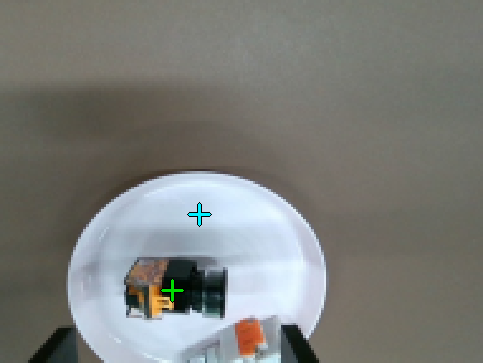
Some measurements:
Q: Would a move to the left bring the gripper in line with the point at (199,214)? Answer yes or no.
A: No.
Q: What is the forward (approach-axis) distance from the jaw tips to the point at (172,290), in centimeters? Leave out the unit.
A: 5.8
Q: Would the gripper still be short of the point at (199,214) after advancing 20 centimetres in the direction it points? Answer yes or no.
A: No.
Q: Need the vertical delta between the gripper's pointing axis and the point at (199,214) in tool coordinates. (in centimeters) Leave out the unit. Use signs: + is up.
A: 4.5
